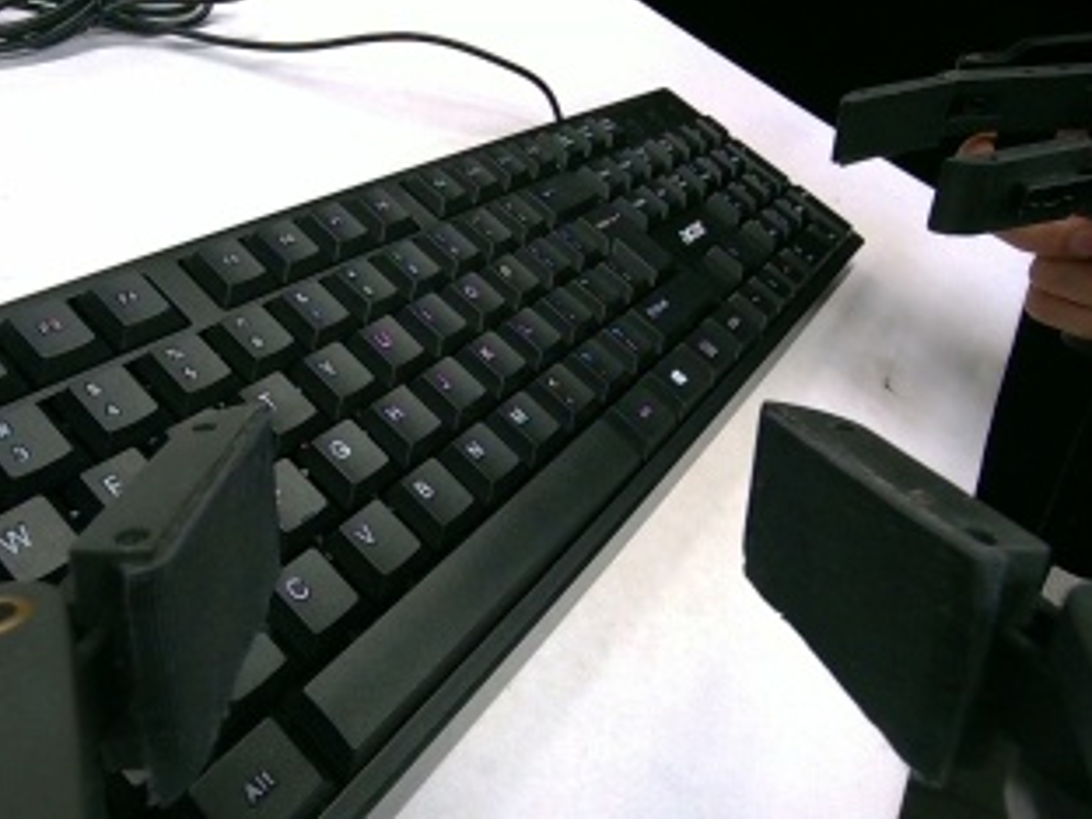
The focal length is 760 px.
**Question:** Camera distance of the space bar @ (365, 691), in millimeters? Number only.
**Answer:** 139

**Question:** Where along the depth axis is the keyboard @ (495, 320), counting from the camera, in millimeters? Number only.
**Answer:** 222

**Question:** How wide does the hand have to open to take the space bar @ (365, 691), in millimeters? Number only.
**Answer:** 17

